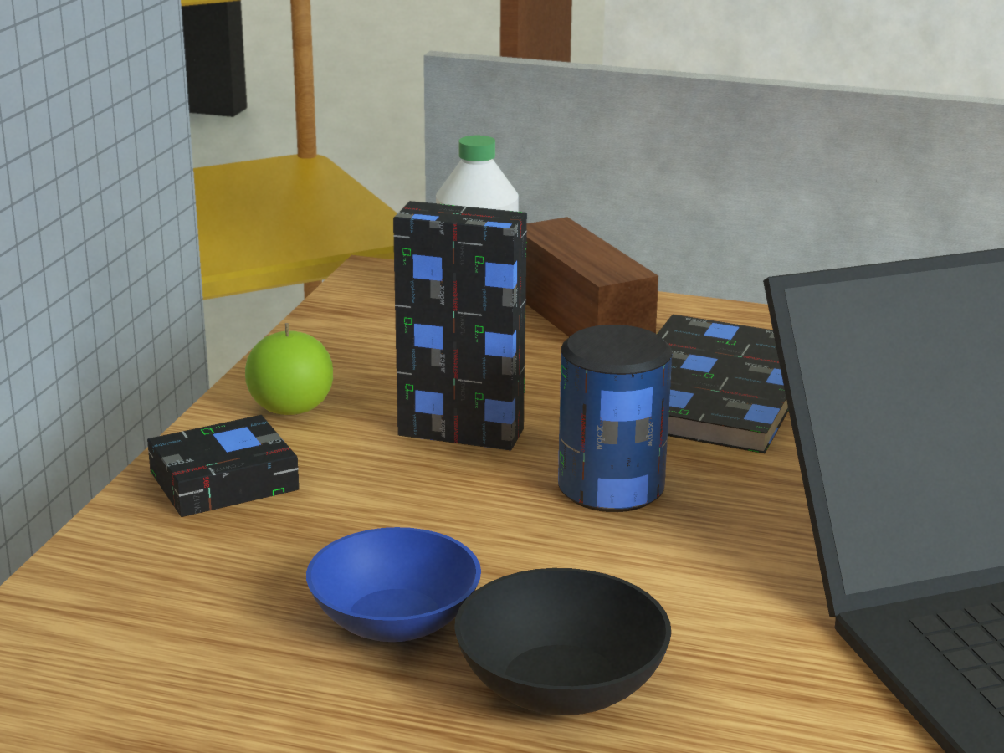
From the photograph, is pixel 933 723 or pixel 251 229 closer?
pixel 933 723

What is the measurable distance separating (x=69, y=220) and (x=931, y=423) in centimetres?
73.1

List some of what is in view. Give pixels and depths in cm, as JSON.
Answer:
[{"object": "bowl", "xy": [562, 638], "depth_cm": 99.2}, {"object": "block", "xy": [586, 279], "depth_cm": 135.8}]

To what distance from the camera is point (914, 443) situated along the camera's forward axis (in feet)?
3.419

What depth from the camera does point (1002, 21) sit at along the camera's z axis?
2.627 m

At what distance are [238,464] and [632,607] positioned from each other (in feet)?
1.014

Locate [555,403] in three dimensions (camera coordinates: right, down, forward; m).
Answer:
(0.041, 0.021, 1.291)

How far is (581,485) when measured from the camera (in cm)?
113.6

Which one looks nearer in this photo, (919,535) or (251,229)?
(919,535)

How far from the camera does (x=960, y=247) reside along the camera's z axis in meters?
1.651

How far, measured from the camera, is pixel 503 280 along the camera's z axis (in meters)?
1.165

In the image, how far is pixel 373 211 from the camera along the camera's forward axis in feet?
7.379

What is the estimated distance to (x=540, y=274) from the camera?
4.698ft

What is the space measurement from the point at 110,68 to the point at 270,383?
36.3cm

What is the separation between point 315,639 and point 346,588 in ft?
0.145

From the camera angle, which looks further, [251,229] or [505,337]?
[251,229]

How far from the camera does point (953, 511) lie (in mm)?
1041

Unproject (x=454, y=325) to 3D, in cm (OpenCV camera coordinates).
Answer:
(-3.3, -3.6, 118.9)
